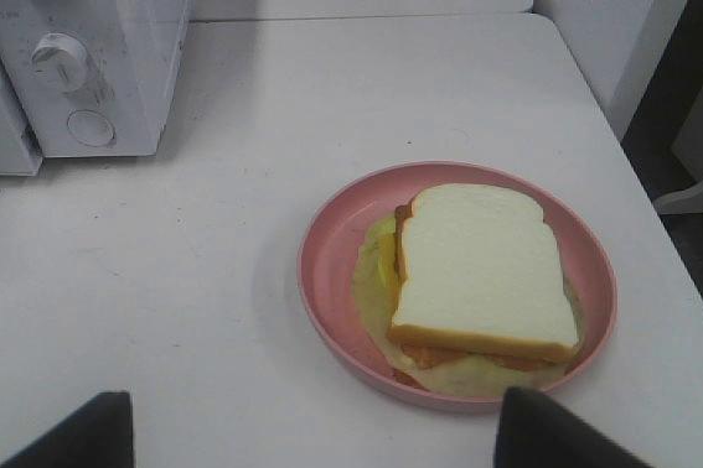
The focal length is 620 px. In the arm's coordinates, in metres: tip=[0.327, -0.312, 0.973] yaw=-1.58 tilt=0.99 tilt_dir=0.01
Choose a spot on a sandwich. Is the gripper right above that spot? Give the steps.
Sandwich: at (482, 276)
Spot straight below the gripper: below the picture
Error right in the picture ≈ 0.105 m
Error up in the picture ≈ 0.176 m
Picture right, in the arm's axes = (cos(yaw), sin(yaw)) = (cos(-1.58), sin(-1.58)) = (-0.009, -1.000)
Picture up, in the arm's axes = (-sin(yaw), cos(yaw)) = (1.000, -0.009)
Move = error right · picture right + error up · picture up = 0.105 · (-0.009, -1.000) + 0.176 · (1.000, -0.009) = (0.175, -0.107) m
Goal = tip + move = (0.327, -0.312) + (0.175, -0.107) = (0.502, -0.419) m
Length of the move = √(0.175² + (-0.107)²) = 0.205 m
Lined up (within 0.02 m)? 0.205 ≥ 0.02, so no
